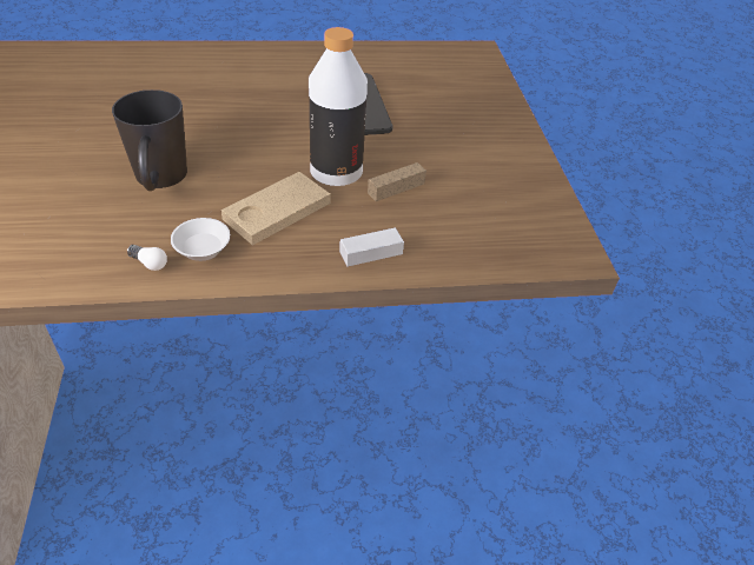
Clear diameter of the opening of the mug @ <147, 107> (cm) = 7.2
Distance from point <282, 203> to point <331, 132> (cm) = 9.7
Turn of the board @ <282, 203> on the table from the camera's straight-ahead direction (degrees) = 42
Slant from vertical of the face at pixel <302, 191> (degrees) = 90
